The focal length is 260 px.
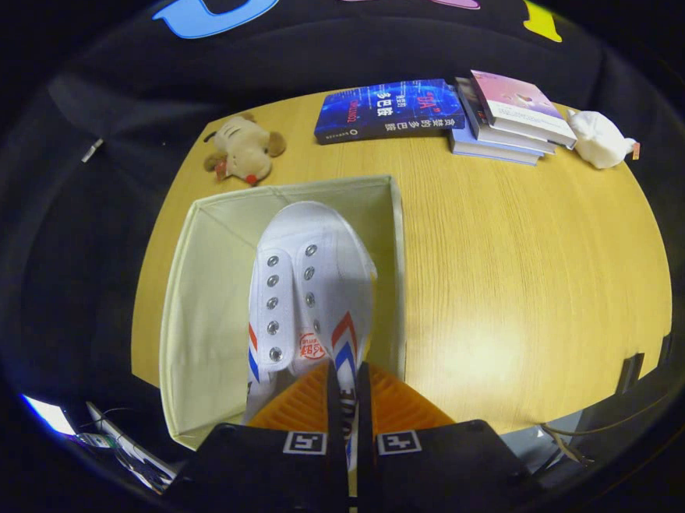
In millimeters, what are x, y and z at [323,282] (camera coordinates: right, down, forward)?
(-11, 17, 145)

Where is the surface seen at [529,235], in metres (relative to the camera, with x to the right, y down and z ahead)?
(0.270, -0.037, 0.299)

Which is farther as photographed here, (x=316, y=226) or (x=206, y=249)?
(x=206, y=249)

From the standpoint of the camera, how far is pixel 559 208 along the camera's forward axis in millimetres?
300

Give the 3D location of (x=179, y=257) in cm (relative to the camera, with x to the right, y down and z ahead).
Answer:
(-15.7, 0.0, 21.1)

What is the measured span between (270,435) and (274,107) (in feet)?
2.486

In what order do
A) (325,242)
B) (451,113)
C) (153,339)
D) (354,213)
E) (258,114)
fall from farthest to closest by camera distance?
(258,114), (153,339), (451,113), (354,213), (325,242)

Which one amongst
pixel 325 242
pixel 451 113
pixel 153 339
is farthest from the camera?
pixel 153 339

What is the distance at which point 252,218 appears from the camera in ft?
0.809

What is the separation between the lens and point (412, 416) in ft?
0.257

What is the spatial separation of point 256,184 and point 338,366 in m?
0.421

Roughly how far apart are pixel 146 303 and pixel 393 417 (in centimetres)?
55.4

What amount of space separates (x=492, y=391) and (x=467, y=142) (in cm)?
42.1

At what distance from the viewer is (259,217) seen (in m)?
0.242

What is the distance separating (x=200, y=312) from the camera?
22.6 cm

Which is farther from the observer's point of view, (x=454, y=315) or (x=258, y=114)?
(x=258, y=114)

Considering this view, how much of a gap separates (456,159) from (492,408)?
1.429 ft

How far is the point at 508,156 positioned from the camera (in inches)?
13.49

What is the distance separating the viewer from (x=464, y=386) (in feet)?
0.808

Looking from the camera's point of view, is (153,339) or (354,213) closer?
(354,213)

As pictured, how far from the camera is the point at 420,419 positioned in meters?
0.075

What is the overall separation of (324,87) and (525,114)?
544 mm

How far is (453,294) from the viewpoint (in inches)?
11.67
